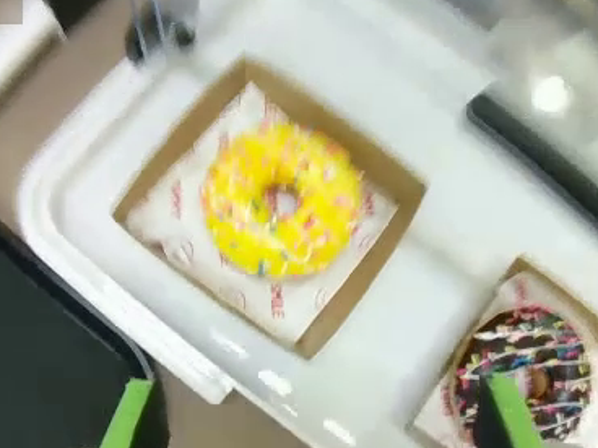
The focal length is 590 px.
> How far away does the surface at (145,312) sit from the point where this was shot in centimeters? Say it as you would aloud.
thirty-three centimetres
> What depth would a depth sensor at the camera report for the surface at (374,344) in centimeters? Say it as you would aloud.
thirty-six centimetres
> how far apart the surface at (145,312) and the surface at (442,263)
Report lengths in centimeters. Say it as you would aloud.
nineteen centimetres
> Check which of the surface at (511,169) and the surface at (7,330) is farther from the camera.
the surface at (511,169)
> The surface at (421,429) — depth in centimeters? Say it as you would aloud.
thirty-three centimetres
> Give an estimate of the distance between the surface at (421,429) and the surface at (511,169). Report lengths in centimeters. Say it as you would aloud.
nineteen centimetres
